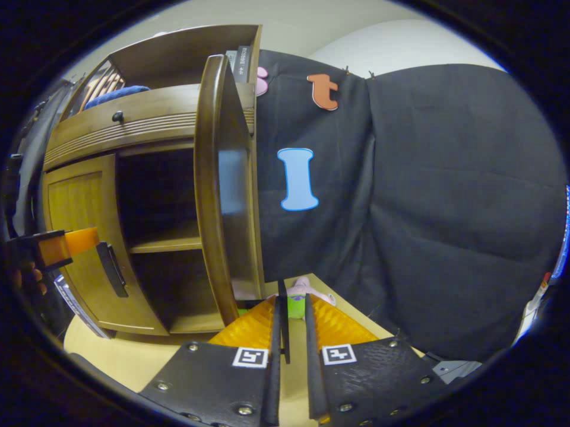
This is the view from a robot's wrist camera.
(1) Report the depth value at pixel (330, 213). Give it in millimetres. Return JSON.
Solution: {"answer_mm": 925}
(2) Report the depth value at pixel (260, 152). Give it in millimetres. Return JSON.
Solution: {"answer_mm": 750}
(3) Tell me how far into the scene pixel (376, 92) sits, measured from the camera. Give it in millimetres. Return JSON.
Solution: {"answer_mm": 839}
